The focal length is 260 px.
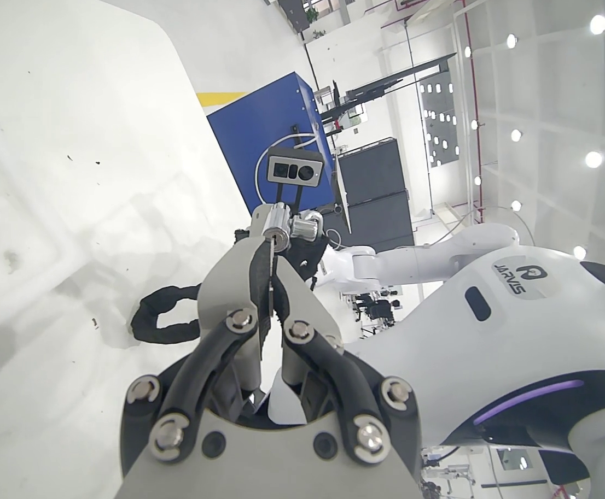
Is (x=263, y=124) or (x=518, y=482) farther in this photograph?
(x=518, y=482)

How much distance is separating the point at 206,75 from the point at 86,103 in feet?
7.10

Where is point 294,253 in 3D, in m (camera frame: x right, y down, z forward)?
(-0.006, 0.003, 0.203)

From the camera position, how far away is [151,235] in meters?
0.36

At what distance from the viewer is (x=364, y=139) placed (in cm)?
622.3

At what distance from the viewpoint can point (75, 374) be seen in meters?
0.21

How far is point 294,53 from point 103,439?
691.8 centimetres

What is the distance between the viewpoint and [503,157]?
559.6 centimetres

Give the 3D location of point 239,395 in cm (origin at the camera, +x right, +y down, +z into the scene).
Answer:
(-2.2, 5.1, 8.7)

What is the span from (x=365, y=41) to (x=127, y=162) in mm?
7549

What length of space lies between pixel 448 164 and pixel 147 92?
7266 mm

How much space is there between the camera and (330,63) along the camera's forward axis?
20.725ft

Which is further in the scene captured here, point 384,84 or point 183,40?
point 384,84

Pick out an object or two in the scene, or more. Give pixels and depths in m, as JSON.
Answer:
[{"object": "thin flat silver metal key", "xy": [272, 248], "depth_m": 0.134}]

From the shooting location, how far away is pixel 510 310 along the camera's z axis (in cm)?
35.4

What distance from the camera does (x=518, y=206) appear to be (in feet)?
17.95

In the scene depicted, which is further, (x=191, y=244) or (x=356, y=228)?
(x=356, y=228)

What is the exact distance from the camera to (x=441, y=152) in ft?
20.92
